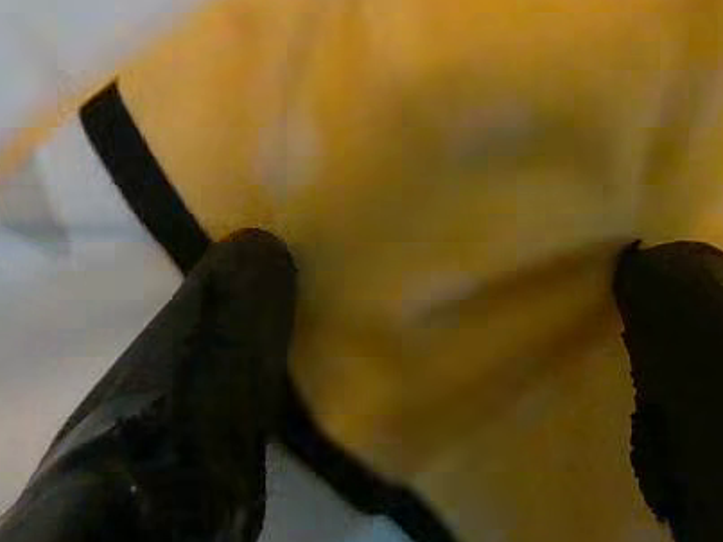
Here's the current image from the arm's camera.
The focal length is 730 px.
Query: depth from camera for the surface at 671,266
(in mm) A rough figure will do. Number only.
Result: 85
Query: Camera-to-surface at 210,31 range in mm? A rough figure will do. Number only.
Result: 103
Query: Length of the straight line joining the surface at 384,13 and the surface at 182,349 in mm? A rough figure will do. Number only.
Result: 49
